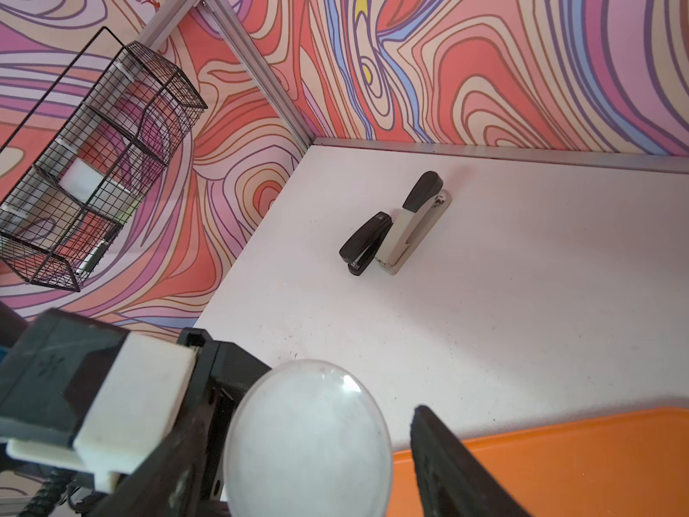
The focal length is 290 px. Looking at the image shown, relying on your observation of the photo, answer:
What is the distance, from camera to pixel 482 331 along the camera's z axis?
37.7 cm

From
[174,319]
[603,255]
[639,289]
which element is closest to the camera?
[639,289]

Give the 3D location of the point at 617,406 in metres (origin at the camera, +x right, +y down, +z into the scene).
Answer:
(0.248, 0.127, 0.299)

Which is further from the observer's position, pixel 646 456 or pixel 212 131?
pixel 212 131

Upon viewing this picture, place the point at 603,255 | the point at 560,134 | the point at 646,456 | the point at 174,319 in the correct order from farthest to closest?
the point at 174,319 → the point at 560,134 → the point at 603,255 → the point at 646,456

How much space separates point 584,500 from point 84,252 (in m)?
0.737

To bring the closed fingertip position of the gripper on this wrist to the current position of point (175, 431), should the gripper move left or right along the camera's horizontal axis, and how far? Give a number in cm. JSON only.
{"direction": "left", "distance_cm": 3.7}

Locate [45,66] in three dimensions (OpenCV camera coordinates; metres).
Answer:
(-0.480, -0.288, 0.408)

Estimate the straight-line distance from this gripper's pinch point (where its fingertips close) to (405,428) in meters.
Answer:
0.315

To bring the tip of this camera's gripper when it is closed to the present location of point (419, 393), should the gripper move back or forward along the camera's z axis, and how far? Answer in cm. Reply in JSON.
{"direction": "forward", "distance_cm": 28.0}

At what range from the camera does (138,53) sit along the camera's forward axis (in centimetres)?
46.2

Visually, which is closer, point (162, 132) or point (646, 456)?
point (646, 456)

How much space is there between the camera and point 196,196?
63.9 cm

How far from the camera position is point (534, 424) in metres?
0.317

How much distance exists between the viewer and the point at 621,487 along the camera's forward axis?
0.896 ft

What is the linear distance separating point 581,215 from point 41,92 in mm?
802

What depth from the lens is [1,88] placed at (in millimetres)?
379

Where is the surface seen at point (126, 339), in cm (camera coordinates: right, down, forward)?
(-6.8, 2.3, 8.3)

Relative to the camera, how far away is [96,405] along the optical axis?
71 mm

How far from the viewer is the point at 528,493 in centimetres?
29.3

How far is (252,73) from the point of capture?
0.648 m

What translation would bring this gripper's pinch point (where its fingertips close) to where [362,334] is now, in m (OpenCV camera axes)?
(0.035, 0.057, 0.350)

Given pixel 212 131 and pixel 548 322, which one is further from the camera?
pixel 212 131

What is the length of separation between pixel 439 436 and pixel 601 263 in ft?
1.246

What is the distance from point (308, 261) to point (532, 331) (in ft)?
1.195

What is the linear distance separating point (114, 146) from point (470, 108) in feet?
2.036

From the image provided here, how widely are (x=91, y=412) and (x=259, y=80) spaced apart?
0.741m
